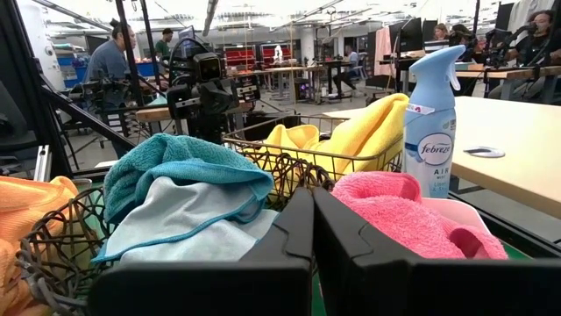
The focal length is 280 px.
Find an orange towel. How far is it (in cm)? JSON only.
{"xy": [30, 197], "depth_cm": 31.1}
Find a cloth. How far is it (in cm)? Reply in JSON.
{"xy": [380, 194], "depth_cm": 26.5}
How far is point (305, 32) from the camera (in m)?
5.428
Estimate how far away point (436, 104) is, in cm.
33.1
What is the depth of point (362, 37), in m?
5.431
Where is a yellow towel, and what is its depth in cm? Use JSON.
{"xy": [365, 135], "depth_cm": 41.5}
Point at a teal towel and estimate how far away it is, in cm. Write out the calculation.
Location: (184, 158)
Endpoints: (105, 183), (251, 162)
Size in pixels = √((251 - 105)² + (183 - 162)²) = 148 px
True size ≈ 17.8 cm
Distance = focal length · true size / size in pixels = 280 · 17.8 / 148 = 33.7 cm
